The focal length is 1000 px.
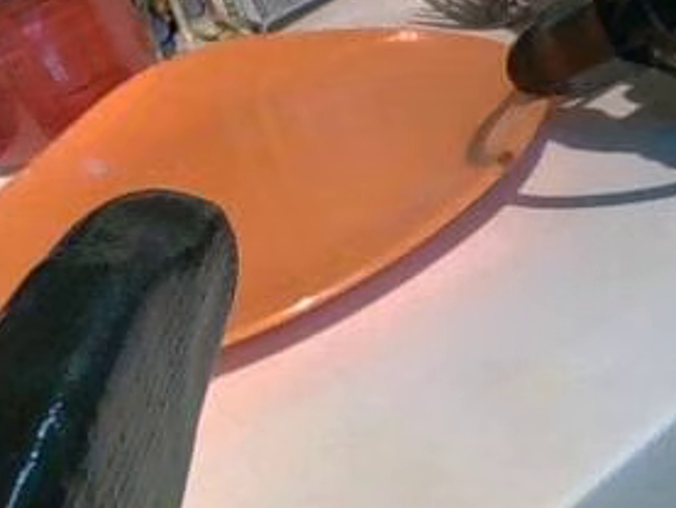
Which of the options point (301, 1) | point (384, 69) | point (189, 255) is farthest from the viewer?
point (301, 1)

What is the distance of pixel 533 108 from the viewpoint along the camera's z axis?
304 millimetres

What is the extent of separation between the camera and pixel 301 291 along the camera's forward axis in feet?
0.89

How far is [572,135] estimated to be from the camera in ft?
0.99

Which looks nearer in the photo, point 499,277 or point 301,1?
point 499,277

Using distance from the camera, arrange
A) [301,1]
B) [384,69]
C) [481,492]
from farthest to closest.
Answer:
[301,1], [384,69], [481,492]

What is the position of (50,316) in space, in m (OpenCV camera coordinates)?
(-0.021, 0.004, 0.076)

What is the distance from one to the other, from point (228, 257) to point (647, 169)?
0.20 metres

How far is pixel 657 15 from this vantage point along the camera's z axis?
0.25 metres

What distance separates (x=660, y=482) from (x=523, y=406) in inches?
1.27

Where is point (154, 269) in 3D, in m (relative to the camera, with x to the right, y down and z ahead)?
(-0.015, 0.001, 0.083)

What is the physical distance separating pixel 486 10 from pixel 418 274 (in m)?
0.18

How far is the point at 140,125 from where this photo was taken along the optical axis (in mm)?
423

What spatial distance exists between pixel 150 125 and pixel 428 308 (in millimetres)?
204

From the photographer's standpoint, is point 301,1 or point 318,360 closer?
point 318,360

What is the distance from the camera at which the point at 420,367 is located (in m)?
0.24

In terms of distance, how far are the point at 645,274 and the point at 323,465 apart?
0.09m

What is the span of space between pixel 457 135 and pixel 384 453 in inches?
5.10

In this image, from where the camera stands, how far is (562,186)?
28.2 centimetres

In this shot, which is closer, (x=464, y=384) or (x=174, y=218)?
(x=174, y=218)

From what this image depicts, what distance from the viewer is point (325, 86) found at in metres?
0.40

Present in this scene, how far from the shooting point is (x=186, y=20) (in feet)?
1.73

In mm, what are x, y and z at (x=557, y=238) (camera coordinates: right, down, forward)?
(59, -4, 262)
